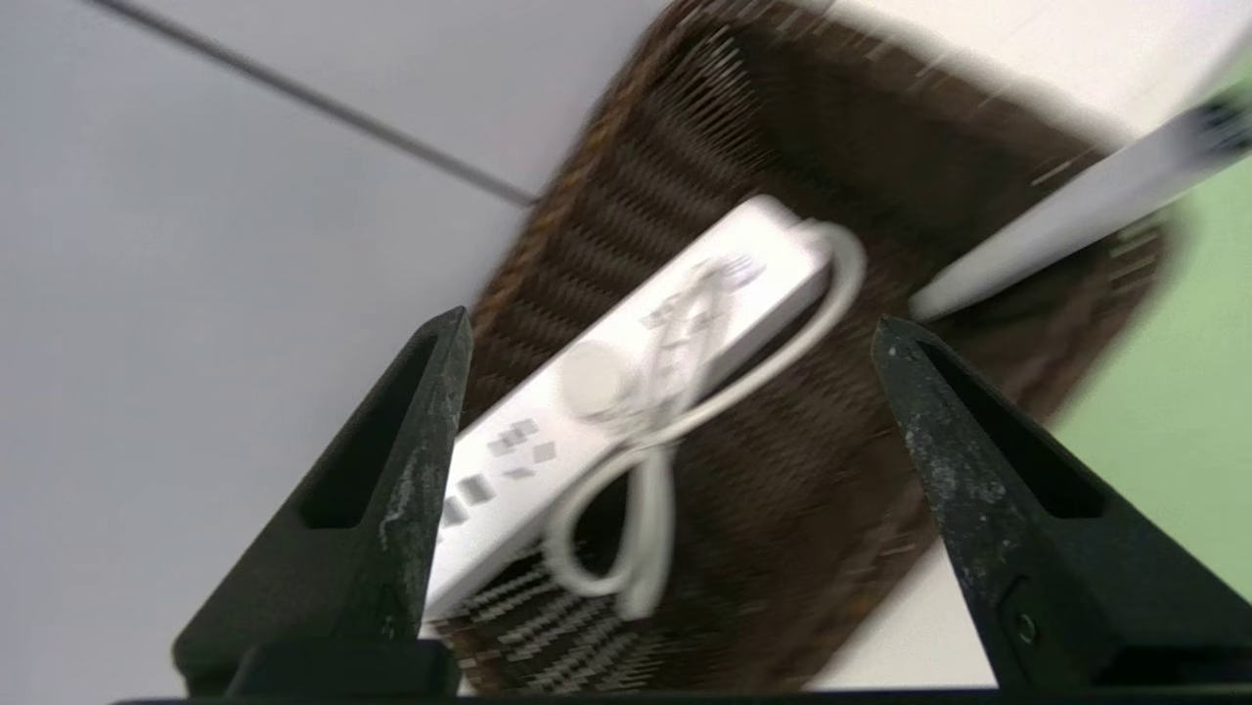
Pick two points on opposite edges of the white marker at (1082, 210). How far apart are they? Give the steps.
Real size ≈ 1.7 cm
Edges: (1066, 183), (1099, 239)
Apparent size = √((1099 - 1066)² + (239 - 183)²) = 65 px
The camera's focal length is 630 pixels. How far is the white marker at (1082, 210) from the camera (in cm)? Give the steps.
Depth = focal length · real size / apparent size = 630 · 1.7 / 65 = 16.5 cm
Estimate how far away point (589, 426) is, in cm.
26.2
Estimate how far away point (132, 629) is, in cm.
28.3
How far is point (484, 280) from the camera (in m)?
0.289
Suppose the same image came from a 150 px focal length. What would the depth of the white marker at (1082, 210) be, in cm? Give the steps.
Depth = focal length · real size / apparent size = 150 · 1.7 / 65 = 3.9 cm
